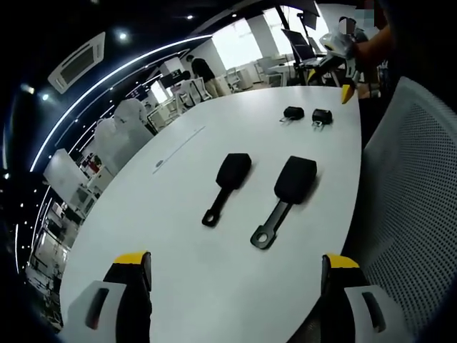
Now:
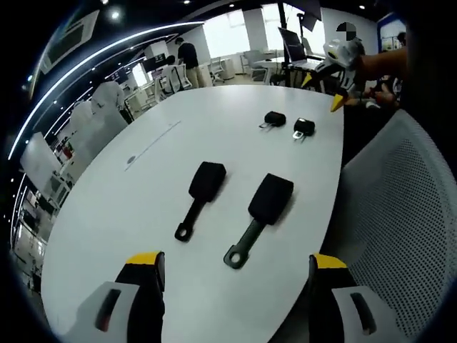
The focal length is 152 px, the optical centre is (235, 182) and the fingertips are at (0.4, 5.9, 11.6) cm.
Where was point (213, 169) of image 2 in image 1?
[238, 159]
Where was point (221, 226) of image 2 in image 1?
[247, 209]
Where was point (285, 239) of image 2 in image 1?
[313, 217]
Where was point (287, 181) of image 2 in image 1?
[310, 161]
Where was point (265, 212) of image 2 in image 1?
[291, 190]
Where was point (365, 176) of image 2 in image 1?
[385, 159]
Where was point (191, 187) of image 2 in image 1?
[217, 177]
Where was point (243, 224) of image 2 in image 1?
[269, 205]
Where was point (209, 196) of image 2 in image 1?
[236, 184]
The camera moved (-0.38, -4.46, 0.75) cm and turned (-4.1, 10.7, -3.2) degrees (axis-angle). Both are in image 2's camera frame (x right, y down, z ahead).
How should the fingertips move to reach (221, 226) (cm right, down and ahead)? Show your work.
In image 1: (247, 209)
Lens distortion: small
With the camera's turn undone = (247, 209) rotated by (4.1, -10.7, 3.2) degrees = (217, 198)
Disparity in y = 198 - 226 = -28 px
Pixels from centre = 198 - 182 = 16 px
Depth = (focal length * move down - pixels from centre * move ahead) / disparity = (152 * (-4.46) - 16 * 0.75) / (-28) = (-677.92 - 12) / (-28) = -689.92 / (-28) = 24.6 cm
Right of the camera ≈ -2.5 cm
Down from the camera ≈ 7.4 cm
From the fingertips = (right, down, depth) - fingertips = (-2.5, 7.4, 24.6) - (0.4, 5.9, 11.6) = (-2.9, 1.5, 13.0) cm
Between the fingers? no
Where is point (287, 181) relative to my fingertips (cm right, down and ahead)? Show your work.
In image 1: (310, 161)
Lens distortion: too large to triangulate
Depth ≈ 23.1 cm
Right of the camera ≈ 8.2 cm
Down from the camera ≈ -0.1 cm
From the fingertips = (right, down, depth) - fingertips = (8.2, -0.1, 23.1) - (0.4, 5.9, 11.6) = (7.8, -6.0, 11.5) cm
Between the fingers? no
